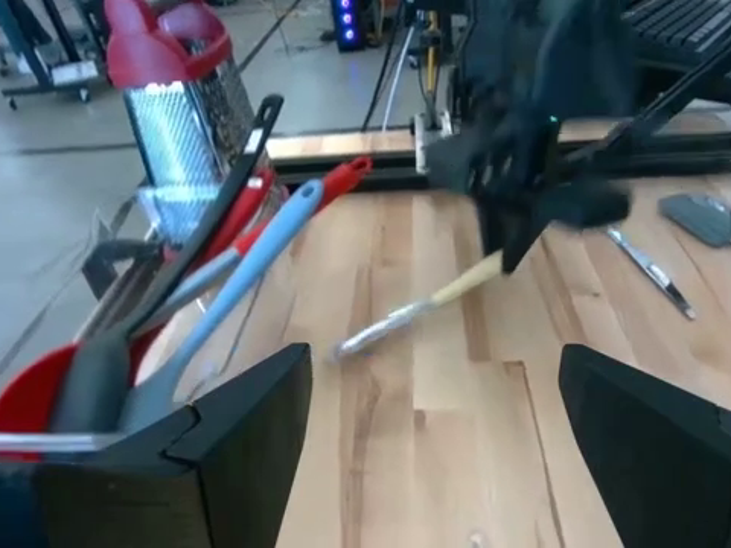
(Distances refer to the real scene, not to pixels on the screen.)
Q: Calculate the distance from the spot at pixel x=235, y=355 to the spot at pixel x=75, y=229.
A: 228.7 cm
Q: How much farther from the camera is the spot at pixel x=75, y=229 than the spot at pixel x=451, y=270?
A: 185.7 cm
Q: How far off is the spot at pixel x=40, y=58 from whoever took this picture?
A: 347.5 cm
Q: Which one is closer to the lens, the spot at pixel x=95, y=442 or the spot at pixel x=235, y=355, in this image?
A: the spot at pixel x=95, y=442
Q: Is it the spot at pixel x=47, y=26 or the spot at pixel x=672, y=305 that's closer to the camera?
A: the spot at pixel x=672, y=305
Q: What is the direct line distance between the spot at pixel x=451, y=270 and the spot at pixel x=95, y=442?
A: 32.9 cm
